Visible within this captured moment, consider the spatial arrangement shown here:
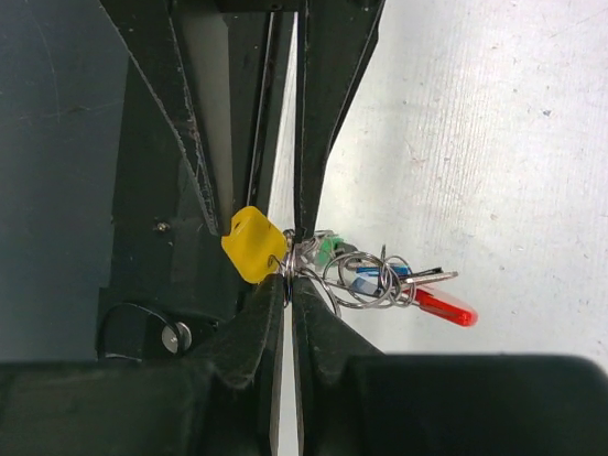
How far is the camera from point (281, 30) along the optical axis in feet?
1.29

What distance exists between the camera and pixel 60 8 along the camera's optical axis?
0.43 m

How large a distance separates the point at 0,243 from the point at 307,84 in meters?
0.47

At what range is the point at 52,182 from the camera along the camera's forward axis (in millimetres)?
436

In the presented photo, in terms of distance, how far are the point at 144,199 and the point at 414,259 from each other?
0.26 meters

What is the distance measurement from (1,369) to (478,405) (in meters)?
0.04

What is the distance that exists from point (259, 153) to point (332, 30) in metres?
0.30

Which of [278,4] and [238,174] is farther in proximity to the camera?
[238,174]

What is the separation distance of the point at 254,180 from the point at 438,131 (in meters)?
0.17

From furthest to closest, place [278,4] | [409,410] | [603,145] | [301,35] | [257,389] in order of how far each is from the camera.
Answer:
[603,145]
[278,4]
[301,35]
[257,389]
[409,410]

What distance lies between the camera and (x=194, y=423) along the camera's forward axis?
0.04 meters

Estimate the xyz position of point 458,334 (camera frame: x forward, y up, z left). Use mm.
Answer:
(372, -91, -132)

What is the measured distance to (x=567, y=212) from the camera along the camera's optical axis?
355mm

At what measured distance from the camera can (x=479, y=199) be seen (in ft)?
1.20

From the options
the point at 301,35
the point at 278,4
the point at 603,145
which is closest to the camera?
the point at 301,35

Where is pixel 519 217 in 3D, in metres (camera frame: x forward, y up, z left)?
(0.361, 0.009, -0.178)

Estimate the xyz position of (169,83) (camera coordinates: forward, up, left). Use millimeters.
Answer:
(109, 37, 34)

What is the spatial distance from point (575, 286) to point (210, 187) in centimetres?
34.2

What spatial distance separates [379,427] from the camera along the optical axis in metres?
0.03

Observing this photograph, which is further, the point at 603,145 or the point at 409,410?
the point at 603,145

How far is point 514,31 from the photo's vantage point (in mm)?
358

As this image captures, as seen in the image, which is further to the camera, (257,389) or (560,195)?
(560,195)

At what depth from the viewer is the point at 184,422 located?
3.5 cm
